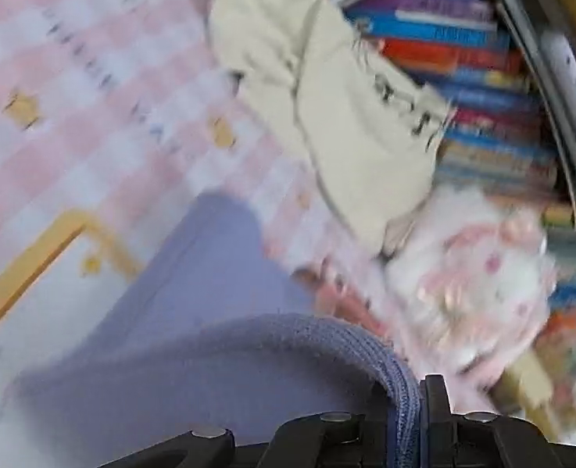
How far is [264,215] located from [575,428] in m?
0.653

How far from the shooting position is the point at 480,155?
2.246 ft

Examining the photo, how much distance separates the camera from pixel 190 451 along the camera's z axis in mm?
89

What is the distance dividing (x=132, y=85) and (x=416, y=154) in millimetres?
346

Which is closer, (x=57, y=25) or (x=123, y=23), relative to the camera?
(x=57, y=25)

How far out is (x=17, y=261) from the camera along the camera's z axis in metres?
0.266

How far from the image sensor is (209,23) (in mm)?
532

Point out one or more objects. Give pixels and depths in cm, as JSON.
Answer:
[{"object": "plush toy", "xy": [474, 266], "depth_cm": 58.9}, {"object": "cream cloth", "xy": [327, 101], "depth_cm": 58.6}]

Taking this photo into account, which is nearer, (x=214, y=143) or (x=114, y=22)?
(x=114, y=22)

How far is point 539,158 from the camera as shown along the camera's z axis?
2.169 ft

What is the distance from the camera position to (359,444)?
10.1 cm

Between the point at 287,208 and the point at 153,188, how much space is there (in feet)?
0.550

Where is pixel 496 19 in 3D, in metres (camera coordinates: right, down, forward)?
(0.232, -0.252, 0.613)

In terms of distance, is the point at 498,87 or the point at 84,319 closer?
the point at 84,319

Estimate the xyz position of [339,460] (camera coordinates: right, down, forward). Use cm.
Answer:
(0.8, 3.9, 9.5)

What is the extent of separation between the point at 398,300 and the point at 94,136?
38.8 centimetres

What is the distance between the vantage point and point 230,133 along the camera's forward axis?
496mm

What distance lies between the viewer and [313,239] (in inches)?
21.14
